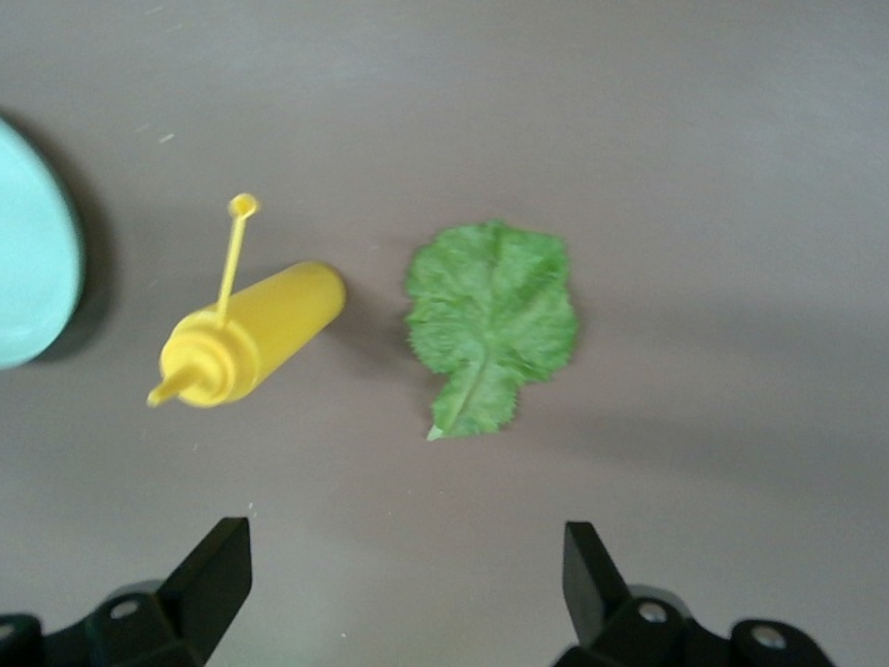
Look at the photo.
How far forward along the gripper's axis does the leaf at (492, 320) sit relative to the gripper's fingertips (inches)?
8.2 in
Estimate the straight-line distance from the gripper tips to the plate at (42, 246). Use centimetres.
39.7 cm
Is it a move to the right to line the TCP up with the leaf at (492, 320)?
yes
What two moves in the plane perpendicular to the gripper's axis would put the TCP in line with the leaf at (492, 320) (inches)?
right: 1.7 in, then up: 1.8 in
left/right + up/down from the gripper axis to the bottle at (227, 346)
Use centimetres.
left: 9.1 cm, then up: 4.5 cm
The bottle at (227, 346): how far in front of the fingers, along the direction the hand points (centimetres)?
9.1 cm
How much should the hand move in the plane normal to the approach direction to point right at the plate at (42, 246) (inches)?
left: 11.5 in, then up: 3.9 in
